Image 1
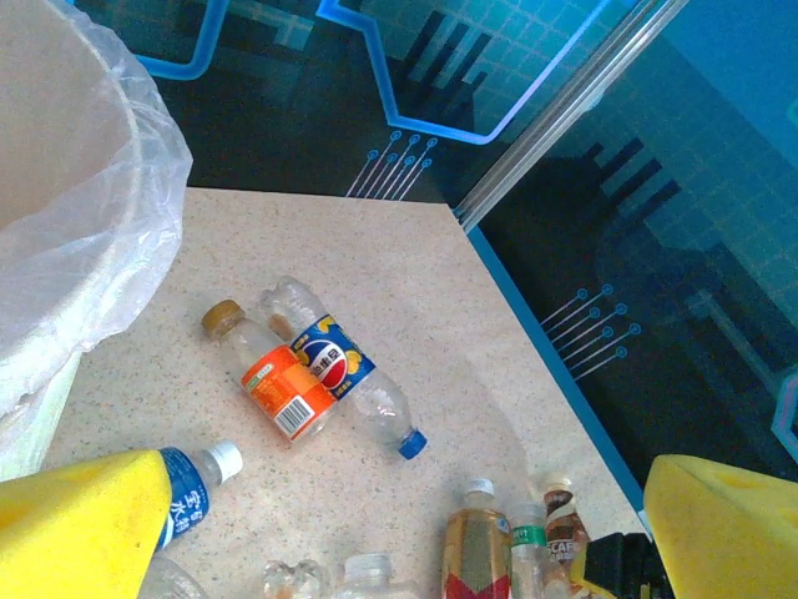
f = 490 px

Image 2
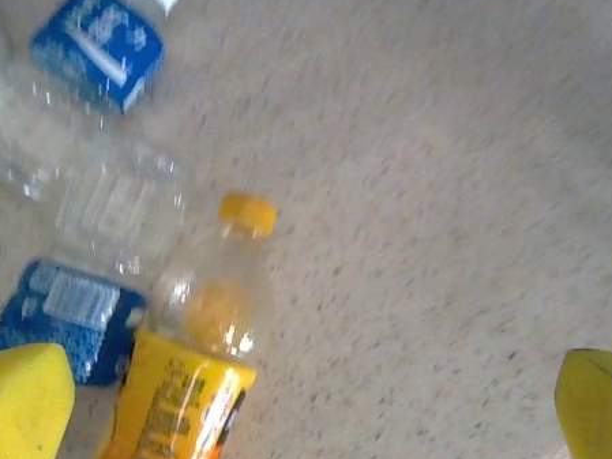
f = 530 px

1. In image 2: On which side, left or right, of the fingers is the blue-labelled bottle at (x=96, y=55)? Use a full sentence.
Horizontally, the blue-labelled bottle at (x=96, y=55) is offset from the gripper to the left.
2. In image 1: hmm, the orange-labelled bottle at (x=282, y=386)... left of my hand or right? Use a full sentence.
Relative to the gripper, the orange-labelled bottle at (x=282, y=386) is on the left.
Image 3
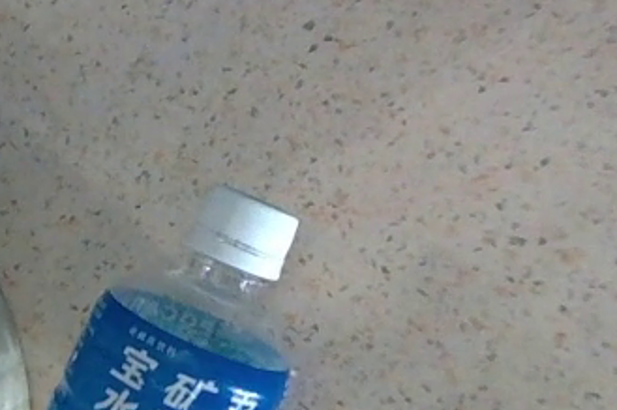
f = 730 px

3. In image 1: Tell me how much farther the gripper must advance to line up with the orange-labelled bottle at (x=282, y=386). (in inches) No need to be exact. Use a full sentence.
Only counting the approach direction, the orange-labelled bottle at (x=282, y=386) is forward of the fingertip plane by 11 inches.
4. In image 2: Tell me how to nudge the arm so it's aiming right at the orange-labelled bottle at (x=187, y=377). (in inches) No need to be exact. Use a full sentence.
For the TCP to aim directly at the orange-labelled bottle at (x=187, y=377), the required in-plane correction is 2 inches left and 4 inches down.
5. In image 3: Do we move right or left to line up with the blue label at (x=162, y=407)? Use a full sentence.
The side of the gripper that the blue label at (x=162, y=407) is on is the left.
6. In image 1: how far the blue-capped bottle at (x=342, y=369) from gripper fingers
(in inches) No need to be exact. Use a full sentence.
The Euclidean distance from the gripper fingertips to the blue-capped bottle at (x=342, y=369) is 16 inches.
